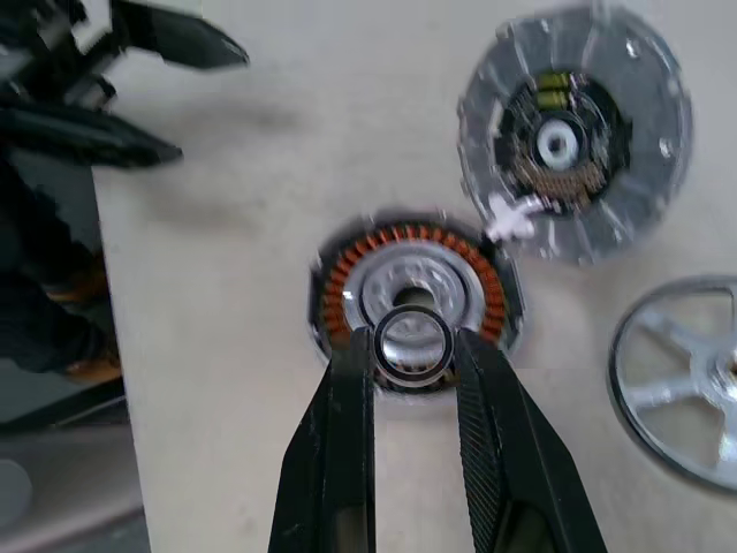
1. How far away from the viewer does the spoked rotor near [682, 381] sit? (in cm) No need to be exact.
Approx. 16 cm
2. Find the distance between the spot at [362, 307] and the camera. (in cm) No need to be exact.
Approx. 18 cm
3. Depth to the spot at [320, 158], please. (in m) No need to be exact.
Approx. 0.25 m
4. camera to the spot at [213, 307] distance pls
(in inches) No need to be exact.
Approx. 8 in
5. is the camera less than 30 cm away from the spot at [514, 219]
Yes
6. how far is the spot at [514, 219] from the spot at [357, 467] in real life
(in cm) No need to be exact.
Approx. 13 cm
